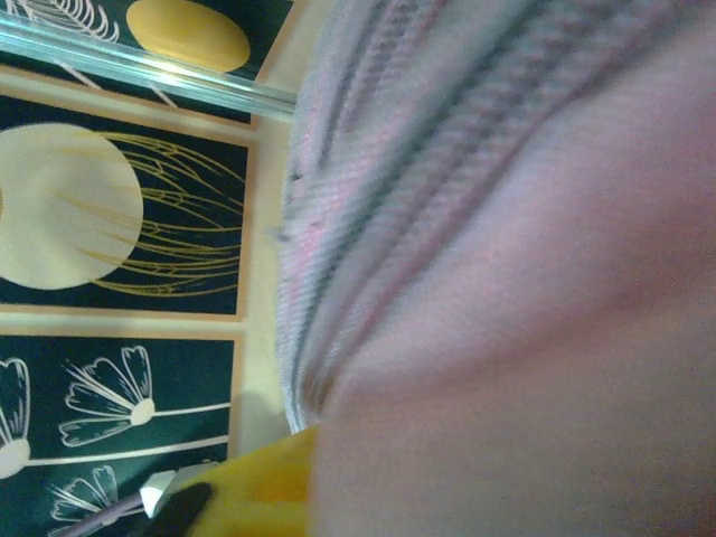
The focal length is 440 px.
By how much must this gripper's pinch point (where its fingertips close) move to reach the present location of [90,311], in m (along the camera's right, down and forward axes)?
(-0.409, 0.024, 0.573)

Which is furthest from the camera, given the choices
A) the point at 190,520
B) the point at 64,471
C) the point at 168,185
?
the point at 168,185

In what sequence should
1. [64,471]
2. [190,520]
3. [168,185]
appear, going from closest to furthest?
[190,520]
[64,471]
[168,185]

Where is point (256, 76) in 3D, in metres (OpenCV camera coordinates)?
(-0.178, -0.346, 0.774)

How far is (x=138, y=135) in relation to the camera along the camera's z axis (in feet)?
2.379

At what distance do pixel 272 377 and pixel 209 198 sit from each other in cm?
33.1

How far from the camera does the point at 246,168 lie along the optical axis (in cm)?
80.3

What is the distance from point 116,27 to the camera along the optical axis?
2.155 ft

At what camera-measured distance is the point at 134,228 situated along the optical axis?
2.322ft

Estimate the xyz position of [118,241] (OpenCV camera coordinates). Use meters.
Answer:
(-0.379, -0.051, 0.695)

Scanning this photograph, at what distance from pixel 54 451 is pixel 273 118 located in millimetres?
650

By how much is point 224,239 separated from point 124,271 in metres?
0.165

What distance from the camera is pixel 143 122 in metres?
0.732

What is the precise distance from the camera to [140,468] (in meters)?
0.670

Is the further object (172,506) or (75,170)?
(75,170)

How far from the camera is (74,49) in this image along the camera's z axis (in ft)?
2.216

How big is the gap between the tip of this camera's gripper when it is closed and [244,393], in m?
0.710

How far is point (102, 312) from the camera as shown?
672 millimetres

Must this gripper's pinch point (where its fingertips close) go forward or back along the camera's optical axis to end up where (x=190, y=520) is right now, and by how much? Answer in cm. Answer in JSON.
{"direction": "back", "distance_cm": 3.7}

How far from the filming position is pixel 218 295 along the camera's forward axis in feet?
2.474

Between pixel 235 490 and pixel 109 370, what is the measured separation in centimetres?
71.1

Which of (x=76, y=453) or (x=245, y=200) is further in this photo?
(x=245, y=200)

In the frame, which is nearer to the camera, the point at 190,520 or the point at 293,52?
the point at 190,520

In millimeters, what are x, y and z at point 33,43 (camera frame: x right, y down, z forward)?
(-483, -342, 651)

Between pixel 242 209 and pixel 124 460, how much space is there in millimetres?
441

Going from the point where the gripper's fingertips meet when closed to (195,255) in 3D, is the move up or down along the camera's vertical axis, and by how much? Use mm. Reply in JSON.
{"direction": "up", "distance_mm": 64}

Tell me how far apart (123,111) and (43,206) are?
0.198 m
